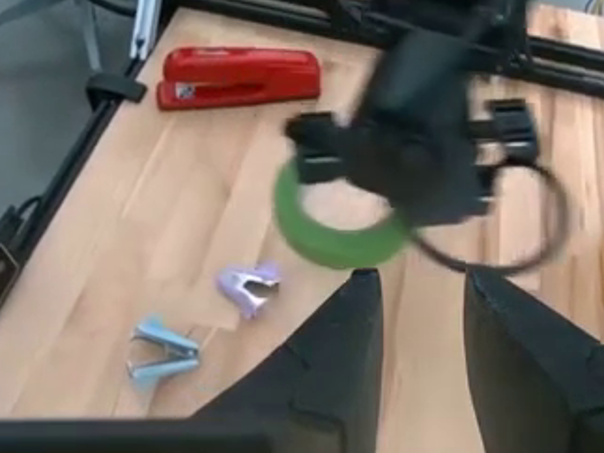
Input: Please report the distance between the lens and the spot at pixel (150, 135).
Output: 0.662 m
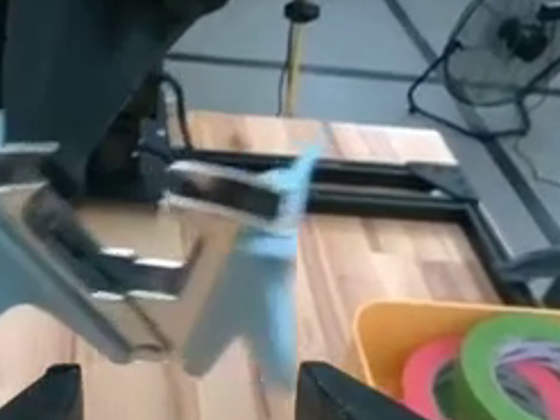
Input: Please report the distance between the lens and the spot at pixel (14, 153).
Output: 0.102 m
